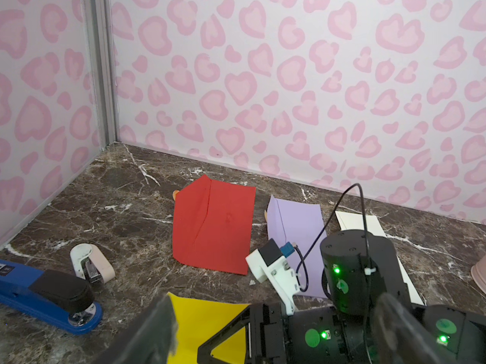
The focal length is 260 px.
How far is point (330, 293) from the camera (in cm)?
26.3
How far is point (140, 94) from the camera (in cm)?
60.9
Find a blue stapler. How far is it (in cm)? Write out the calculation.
Position in the image: (49, 294)
Edge pixels: (30, 315), (49, 269)
Size in the image = √((49 − 30)² + (315 − 269)²) = 50 px
Physical size ≈ 6.0 cm
Distance from the camera = focal length × physical size / size in the image = 260 × 6.0 / 50 = 31.2 cm
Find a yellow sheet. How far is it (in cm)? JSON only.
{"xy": [203, 317], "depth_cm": 36.3}
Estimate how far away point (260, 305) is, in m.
0.27
